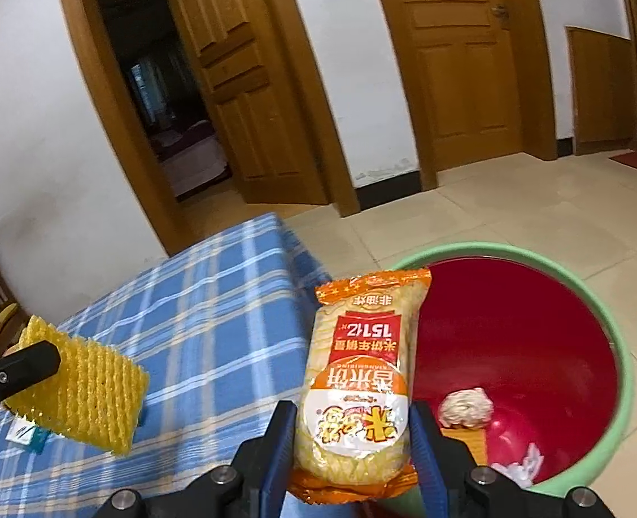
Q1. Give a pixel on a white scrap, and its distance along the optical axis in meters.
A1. (523, 469), 0.29 meters

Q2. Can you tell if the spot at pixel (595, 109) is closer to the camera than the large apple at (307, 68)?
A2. not in the image

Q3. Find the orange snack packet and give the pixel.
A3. (362, 377)

